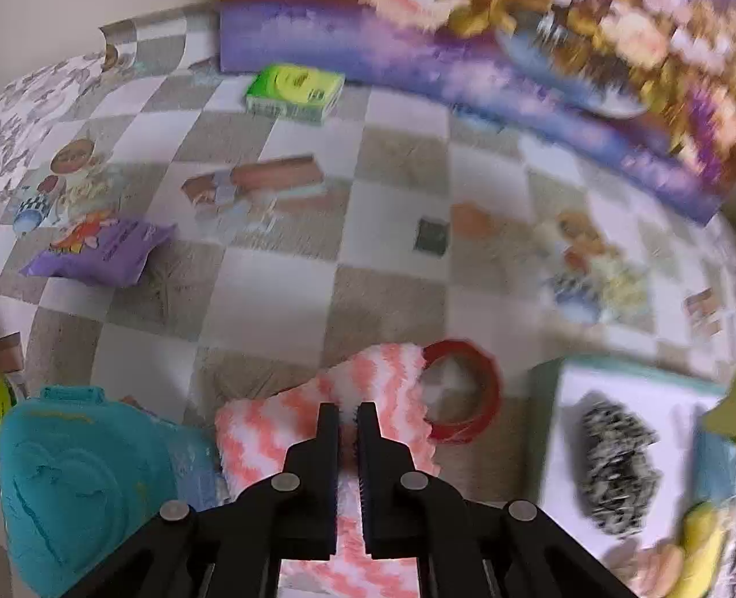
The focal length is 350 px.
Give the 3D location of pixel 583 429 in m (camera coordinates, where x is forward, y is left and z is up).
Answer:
(0.186, -0.141, -0.081)

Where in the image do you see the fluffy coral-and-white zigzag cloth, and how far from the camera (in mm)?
(281, 434), 121 mm

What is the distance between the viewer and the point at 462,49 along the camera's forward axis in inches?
9.18

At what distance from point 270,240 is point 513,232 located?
16.4cm

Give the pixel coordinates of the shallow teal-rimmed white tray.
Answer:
[544,417]

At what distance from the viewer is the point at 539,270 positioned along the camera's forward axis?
0.737ft

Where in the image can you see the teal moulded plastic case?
(74, 485)

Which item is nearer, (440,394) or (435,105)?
(440,394)

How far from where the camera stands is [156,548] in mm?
45

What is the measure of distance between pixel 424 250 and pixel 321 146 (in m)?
0.11

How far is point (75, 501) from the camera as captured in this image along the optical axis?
6.5 cm

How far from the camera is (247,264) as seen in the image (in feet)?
0.64

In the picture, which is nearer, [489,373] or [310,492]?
[310,492]

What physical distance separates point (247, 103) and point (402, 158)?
12.8cm

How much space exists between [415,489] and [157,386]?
157 mm

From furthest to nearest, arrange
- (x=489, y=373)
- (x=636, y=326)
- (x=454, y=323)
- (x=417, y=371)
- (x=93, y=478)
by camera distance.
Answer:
1. (x=636, y=326)
2. (x=454, y=323)
3. (x=489, y=373)
4. (x=417, y=371)
5. (x=93, y=478)

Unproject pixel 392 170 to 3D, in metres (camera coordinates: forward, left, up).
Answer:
(0.236, -0.018, 0.090)

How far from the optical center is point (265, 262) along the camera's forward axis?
0.651 feet

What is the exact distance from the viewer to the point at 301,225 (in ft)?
0.69

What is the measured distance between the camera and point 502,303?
0.691 feet
